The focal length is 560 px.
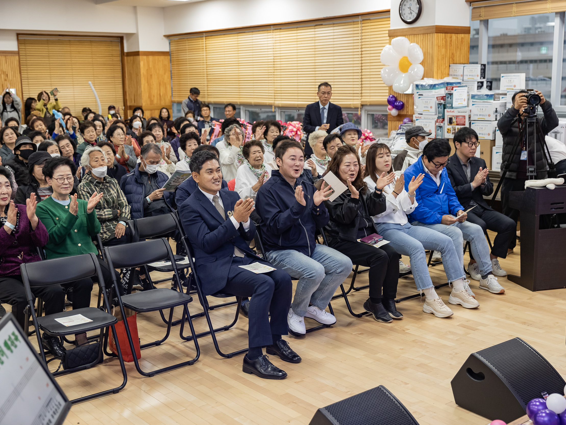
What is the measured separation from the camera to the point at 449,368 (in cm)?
331

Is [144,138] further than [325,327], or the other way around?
[144,138]

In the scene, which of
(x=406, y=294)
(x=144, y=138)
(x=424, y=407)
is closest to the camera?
(x=424, y=407)

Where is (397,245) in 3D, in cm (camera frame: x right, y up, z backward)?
(89, -26, -431)

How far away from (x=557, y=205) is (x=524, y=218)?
0.90ft

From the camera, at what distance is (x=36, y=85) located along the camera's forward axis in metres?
11.9

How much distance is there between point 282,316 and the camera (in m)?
3.48

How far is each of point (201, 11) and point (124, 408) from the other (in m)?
9.86

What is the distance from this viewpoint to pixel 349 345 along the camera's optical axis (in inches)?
146

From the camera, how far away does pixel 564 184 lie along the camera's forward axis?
4.56 m

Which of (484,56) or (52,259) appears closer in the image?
(52,259)

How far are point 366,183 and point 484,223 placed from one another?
1.24 metres

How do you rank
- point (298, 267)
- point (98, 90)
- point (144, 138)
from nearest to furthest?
point (298, 267), point (144, 138), point (98, 90)

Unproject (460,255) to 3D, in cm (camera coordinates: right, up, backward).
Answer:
(145, -35, -454)

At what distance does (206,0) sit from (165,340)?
893 centimetres

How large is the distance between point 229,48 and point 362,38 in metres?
3.43

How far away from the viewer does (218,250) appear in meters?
3.53

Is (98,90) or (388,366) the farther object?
(98,90)

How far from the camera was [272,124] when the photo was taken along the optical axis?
6.15m

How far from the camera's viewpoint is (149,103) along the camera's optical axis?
493 inches

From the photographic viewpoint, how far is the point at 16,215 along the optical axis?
3419mm

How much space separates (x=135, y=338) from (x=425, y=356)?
5.94ft

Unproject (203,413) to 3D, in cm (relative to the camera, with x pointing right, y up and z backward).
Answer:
(-41, -104, -288)
